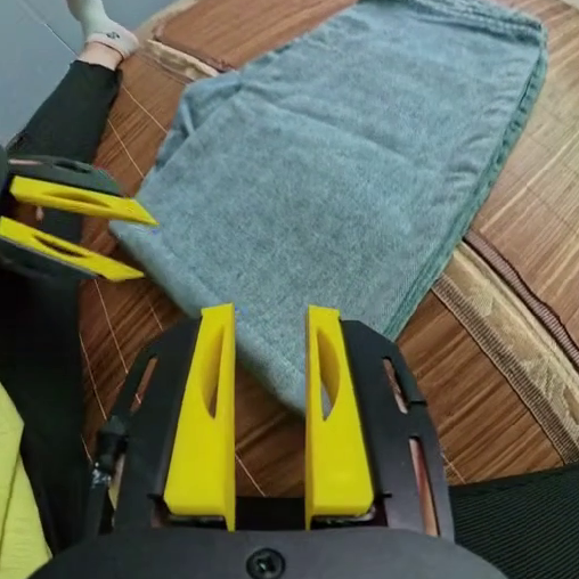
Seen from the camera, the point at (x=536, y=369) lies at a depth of 21.8 centimetres.
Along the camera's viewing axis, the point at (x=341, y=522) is 5.8 centimetres out.
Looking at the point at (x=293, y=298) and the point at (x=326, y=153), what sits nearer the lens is the point at (x=293, y=298).
